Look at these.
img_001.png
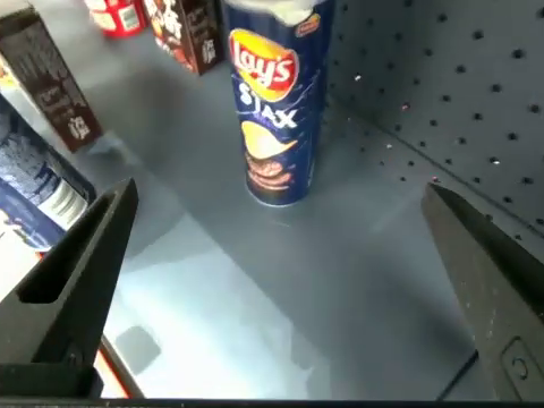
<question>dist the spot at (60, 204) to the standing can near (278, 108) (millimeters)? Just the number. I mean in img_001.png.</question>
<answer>183</answer>
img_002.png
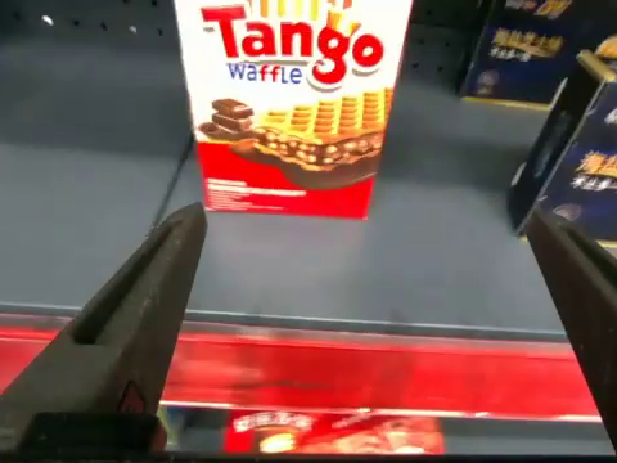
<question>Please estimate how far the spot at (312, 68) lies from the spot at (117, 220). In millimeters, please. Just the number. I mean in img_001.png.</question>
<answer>166</answer>
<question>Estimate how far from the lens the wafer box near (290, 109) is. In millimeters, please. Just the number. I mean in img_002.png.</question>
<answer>211</answer>
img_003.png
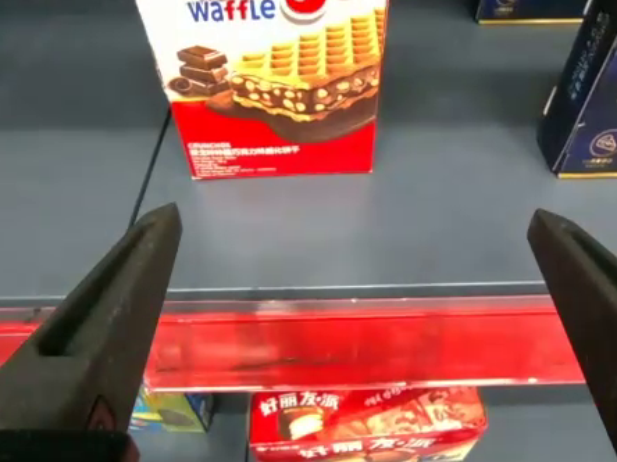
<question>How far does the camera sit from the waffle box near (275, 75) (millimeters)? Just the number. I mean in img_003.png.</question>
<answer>204</answer>
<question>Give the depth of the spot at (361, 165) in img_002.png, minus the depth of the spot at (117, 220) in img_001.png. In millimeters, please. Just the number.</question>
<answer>133</answer>
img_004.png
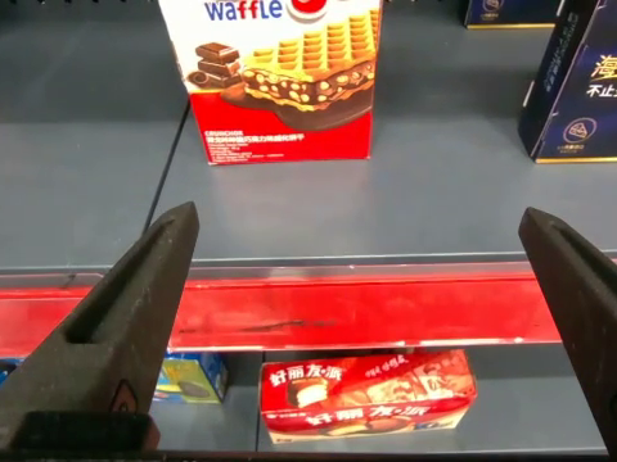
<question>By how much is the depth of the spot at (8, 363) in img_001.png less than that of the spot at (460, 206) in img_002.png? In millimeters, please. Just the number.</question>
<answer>221</answer>
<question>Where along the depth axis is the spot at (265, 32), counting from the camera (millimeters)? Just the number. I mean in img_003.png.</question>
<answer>190</answer>
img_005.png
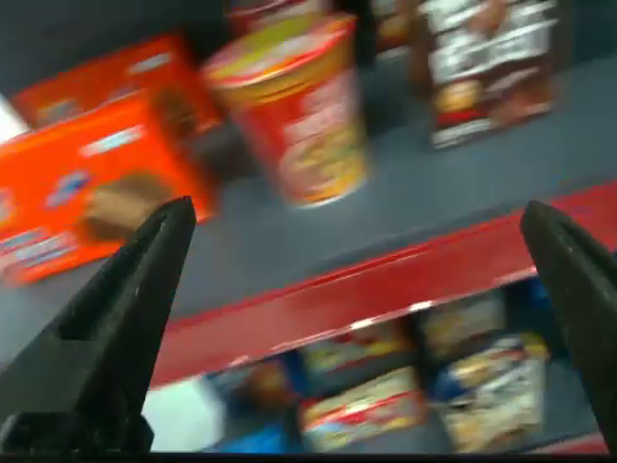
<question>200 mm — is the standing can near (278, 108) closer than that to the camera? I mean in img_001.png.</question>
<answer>Nope</answer>
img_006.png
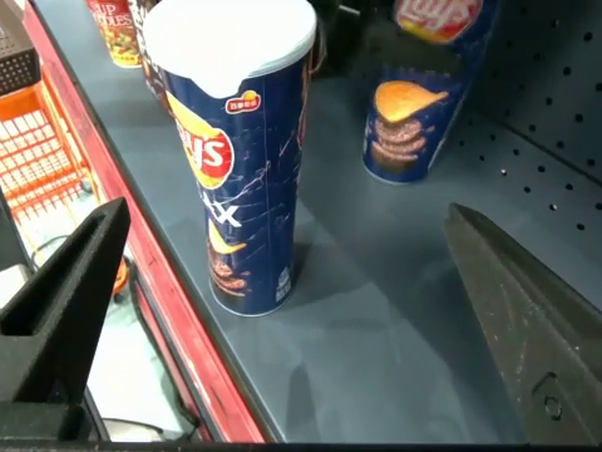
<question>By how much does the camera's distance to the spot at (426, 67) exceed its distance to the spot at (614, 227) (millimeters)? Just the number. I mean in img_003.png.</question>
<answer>104</answer>
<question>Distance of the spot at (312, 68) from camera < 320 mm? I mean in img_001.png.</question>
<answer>Yep</answer>
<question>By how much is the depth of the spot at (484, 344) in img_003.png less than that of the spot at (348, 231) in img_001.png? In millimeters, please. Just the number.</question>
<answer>155</answer>
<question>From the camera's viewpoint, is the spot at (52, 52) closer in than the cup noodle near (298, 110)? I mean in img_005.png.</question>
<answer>Nope</answer>
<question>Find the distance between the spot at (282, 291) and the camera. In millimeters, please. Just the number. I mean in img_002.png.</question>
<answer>224</answer>
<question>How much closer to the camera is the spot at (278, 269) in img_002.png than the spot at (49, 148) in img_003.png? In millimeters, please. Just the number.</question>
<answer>41</answer>
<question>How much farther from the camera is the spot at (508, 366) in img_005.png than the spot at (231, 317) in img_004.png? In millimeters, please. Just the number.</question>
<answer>208</answer>
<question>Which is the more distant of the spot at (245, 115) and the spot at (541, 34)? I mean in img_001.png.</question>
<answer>spot at (245, 115)</answer>
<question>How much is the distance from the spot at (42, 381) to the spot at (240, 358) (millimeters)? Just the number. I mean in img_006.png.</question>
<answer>232</answer>
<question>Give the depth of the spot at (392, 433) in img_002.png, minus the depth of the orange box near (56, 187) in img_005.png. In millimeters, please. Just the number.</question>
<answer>167</answer>
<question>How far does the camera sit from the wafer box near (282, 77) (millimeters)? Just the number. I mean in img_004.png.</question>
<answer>216</answer>
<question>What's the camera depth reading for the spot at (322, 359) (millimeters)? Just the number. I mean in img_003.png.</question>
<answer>203</answer>
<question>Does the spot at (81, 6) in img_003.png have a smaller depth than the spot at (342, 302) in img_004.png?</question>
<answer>Nope</answer>
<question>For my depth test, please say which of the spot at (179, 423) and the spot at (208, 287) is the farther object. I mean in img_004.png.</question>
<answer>spot at (179, 423)</answer>
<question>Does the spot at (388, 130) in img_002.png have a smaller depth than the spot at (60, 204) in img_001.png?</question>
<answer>Nope</answer>
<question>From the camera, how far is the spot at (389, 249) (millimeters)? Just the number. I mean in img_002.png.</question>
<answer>250</answer>
